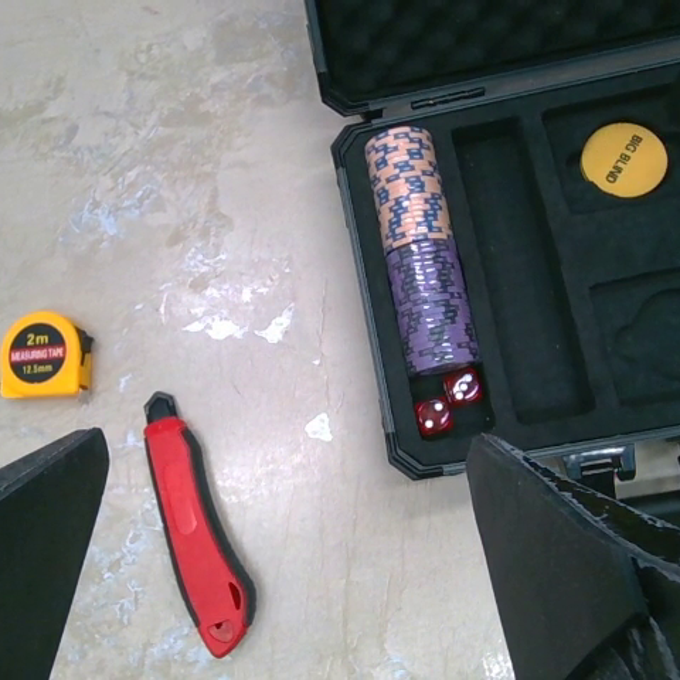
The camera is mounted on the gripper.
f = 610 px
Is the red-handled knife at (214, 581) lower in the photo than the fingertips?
yes
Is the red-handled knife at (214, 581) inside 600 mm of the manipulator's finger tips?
yes
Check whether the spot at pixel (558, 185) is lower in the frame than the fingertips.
no
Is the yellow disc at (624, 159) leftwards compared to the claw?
no
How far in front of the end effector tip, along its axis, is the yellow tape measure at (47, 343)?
approximately 182 mm
